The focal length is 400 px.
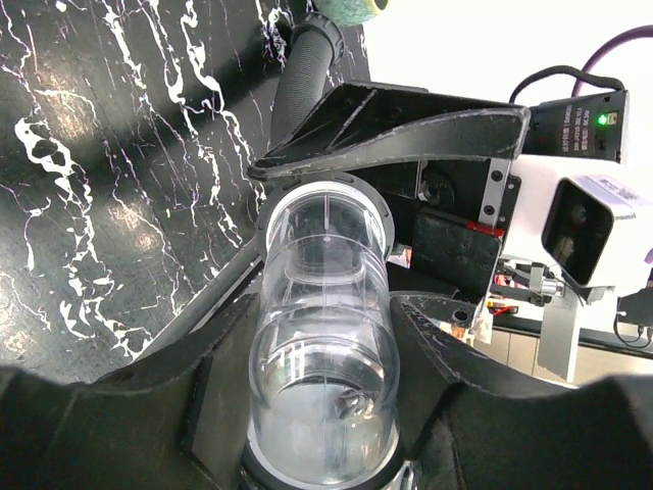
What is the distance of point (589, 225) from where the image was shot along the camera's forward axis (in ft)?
0.59

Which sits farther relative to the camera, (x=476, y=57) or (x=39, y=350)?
(x=476, y=57)

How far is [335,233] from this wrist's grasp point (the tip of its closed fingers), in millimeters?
26

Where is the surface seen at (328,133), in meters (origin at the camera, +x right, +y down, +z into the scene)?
(0.000, -0.058, 0.198)

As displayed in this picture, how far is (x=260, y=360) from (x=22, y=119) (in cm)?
25.6

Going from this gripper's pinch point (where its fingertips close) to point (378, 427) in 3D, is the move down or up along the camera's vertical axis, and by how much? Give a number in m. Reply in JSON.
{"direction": "down", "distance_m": 0.029}

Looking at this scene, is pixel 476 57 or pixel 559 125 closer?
pixel 559 125

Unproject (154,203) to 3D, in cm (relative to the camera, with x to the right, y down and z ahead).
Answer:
(-15.2, -4.0, 34.8)

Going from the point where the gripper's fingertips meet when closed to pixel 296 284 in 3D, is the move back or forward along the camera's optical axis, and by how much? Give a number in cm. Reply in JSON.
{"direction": "back", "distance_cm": 2.1}

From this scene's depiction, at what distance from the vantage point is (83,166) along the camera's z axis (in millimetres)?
291

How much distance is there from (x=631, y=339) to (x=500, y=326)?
4.42 metres

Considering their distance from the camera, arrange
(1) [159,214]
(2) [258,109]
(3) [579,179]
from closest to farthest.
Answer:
(3) [579,179] < (1) [159,214] < (2) [258,109]

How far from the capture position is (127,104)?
1.036ft

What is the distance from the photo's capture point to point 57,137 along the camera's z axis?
0.896ft

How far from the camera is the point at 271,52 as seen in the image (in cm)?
46.9

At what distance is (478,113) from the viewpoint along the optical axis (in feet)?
0.56

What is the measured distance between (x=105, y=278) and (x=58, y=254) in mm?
41

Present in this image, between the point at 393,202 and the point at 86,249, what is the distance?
0.23 m

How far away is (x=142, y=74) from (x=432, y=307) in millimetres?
293

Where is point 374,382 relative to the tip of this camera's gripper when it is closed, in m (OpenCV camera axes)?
(0.014, 0.016, -0.043)

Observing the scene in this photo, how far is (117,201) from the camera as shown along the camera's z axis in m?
0.32

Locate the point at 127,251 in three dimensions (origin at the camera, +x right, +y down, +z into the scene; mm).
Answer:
(-167, 2, 330)

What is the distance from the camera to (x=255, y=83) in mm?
448

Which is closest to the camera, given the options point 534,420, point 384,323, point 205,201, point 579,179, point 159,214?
point 534,420

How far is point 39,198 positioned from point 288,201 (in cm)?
20.2

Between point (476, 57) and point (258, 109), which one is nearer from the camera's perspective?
point (258, 109)

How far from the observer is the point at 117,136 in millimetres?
311
